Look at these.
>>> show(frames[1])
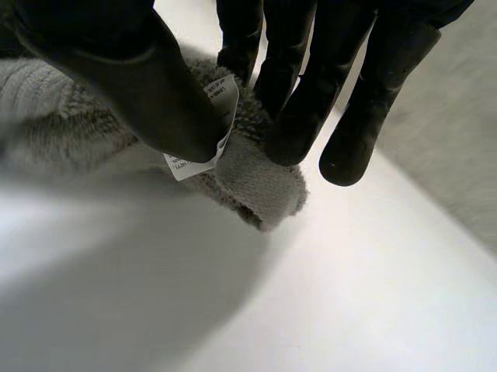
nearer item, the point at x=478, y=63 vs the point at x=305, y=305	The point at x=305, y=305.
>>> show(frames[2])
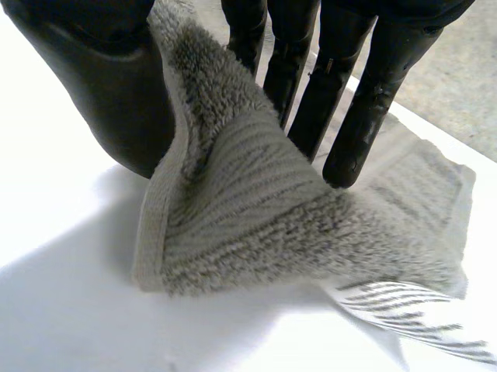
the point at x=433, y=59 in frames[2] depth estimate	55.0 cm.
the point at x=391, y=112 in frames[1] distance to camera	59.0 cm.
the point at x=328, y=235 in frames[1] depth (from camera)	25.8 cm.
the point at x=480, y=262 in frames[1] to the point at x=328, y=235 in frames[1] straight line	37.7 cm.
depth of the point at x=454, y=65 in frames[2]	53.8 cm.
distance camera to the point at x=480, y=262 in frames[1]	47.5 cm.
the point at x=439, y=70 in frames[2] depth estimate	55.2 cm.
